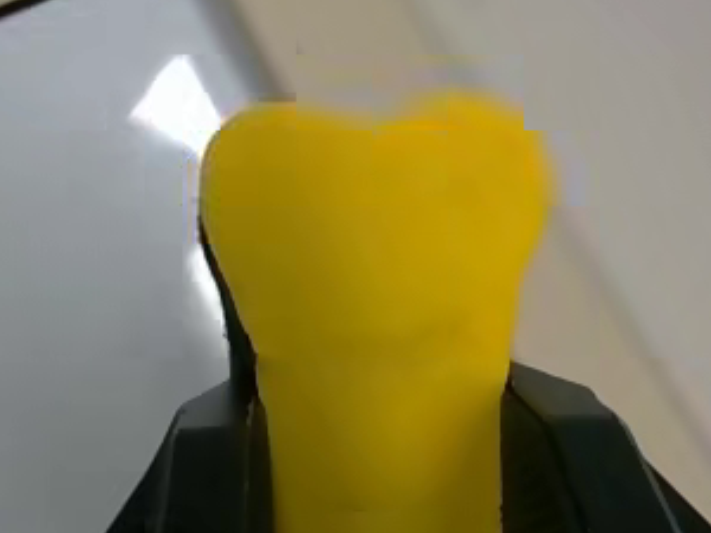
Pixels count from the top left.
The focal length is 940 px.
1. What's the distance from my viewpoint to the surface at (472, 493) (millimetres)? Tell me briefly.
Approximately 87 millimetres.
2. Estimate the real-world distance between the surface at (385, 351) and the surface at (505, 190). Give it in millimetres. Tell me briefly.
Roughly 21 millimetres in a straight line.
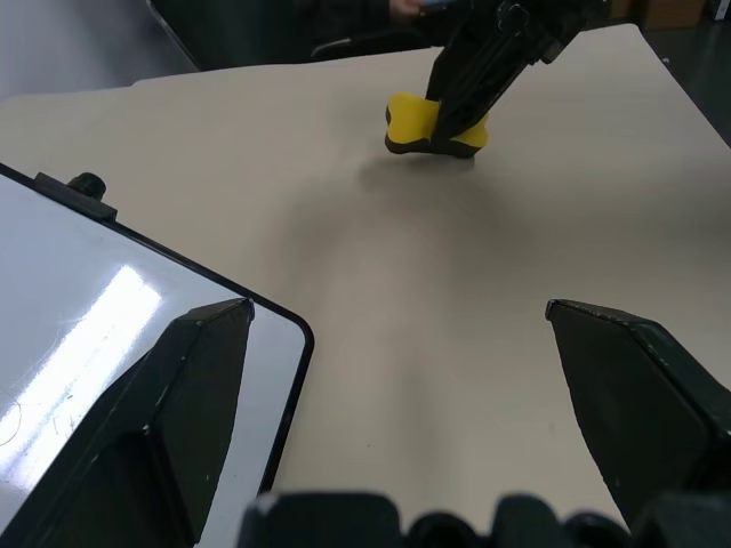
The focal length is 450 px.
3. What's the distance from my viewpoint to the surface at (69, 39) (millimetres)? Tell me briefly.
Approximately 832 millimetres.
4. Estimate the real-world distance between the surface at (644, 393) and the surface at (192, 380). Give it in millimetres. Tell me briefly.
Roughly 70 millimetres in a straight line.
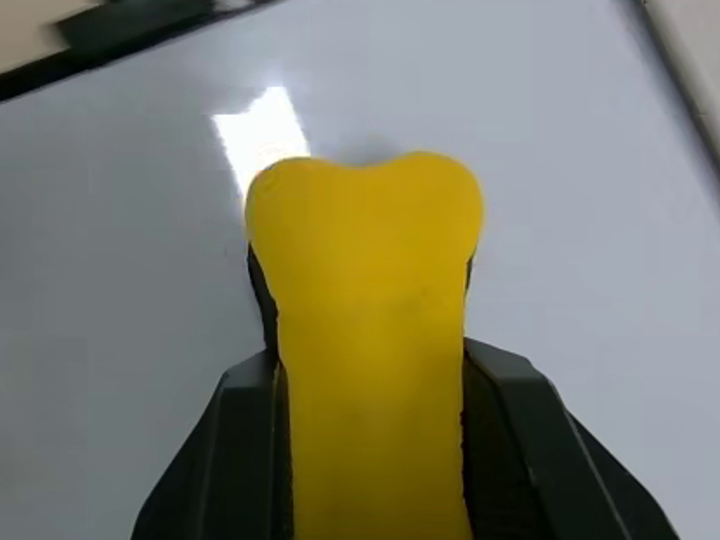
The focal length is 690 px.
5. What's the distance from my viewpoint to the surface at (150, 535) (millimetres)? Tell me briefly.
Approximately 62 millimetres.
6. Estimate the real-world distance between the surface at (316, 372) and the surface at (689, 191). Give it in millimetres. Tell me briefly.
Roughly 78 millimetres in a straight line.
